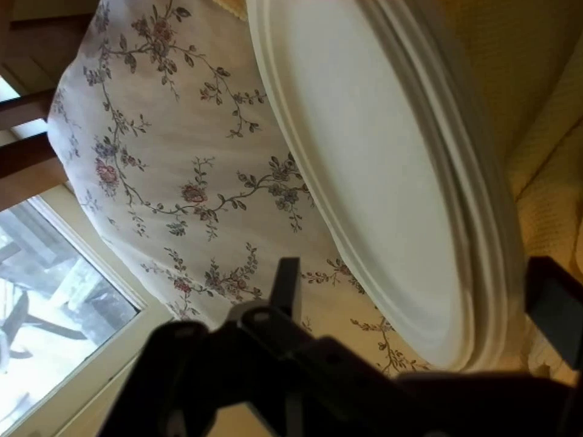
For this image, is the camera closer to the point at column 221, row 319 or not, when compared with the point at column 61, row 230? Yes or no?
Yes
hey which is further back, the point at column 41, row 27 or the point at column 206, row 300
The point at column 206, row 300
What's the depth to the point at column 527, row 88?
27.2 centimetres
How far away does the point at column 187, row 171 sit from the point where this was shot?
43.6 centimetres
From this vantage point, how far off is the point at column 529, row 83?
27.0 centimetres
